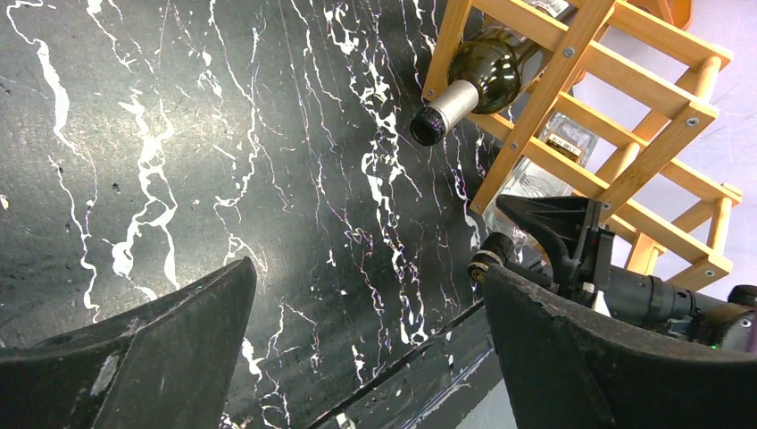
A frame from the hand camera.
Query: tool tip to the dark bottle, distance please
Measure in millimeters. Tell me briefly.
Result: Something like 256 mm.
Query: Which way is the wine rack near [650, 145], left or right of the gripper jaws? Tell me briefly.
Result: The wine rack near [650, 145]? right.
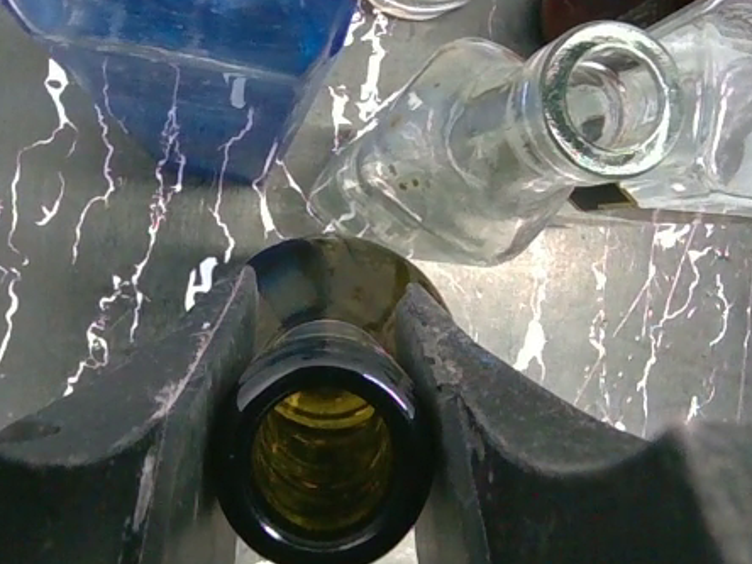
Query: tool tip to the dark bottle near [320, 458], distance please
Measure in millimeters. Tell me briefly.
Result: Something like 41 mm.
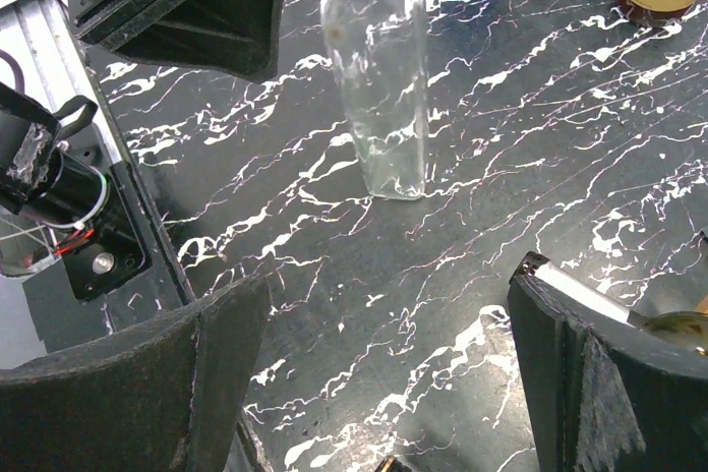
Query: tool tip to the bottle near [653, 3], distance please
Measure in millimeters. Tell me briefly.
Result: Something like 421 mm.
